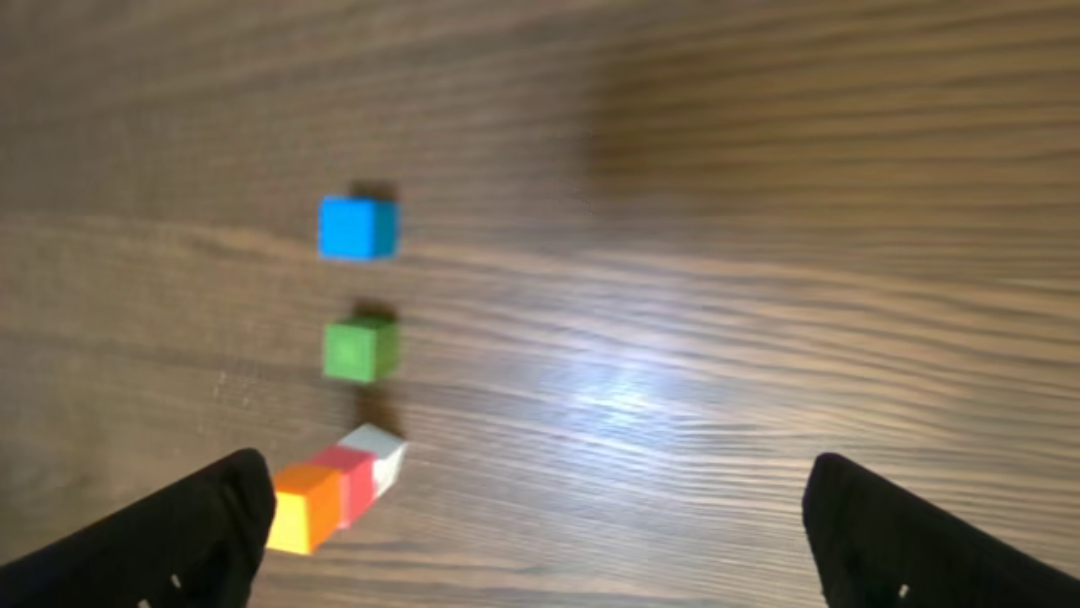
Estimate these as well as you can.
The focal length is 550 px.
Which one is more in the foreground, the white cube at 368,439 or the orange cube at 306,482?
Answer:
the orange cube
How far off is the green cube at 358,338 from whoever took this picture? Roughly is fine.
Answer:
roughly 27 centimetres
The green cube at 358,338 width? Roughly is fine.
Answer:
roughly 4 centimetres
